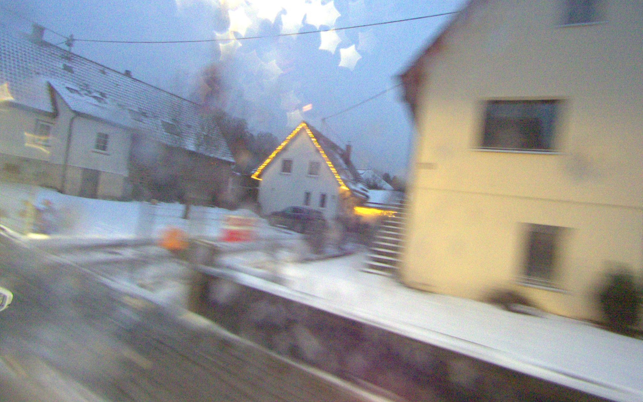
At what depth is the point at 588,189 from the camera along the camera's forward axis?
681 cm

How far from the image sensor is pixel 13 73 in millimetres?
19785

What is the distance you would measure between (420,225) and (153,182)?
2390cm

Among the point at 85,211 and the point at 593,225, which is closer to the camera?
the point at 593,225

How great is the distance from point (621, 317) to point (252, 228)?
7163 millimetres

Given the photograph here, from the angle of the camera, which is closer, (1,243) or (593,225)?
(1,243)

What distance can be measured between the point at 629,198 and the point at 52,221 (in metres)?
11.9

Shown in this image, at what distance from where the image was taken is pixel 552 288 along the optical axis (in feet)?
23.2

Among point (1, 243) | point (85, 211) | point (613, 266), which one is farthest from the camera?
point (85, 211)

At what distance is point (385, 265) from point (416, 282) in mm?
1168

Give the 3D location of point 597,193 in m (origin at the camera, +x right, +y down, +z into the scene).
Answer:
(5.61, -0.32, 6.75)

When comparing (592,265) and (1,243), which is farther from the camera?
(592,265)

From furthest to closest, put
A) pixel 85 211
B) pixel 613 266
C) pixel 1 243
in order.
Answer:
1. pixel 85 211
2. pixel 613 266
3. pixel 1 243

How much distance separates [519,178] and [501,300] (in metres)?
2.59

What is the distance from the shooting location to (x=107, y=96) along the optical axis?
24.5 meters

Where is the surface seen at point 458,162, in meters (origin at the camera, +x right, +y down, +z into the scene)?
(3.19, -1.07, 7.78)

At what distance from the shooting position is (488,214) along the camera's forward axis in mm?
7425

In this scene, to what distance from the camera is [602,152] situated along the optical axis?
6.77 meters

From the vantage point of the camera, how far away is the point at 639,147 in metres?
6.56

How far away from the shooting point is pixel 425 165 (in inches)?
316

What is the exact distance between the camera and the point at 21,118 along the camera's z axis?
19.3 meters

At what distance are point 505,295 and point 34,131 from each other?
84.1 ft

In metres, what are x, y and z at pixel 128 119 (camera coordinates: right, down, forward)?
(-13.04, -5.81, 22.13)
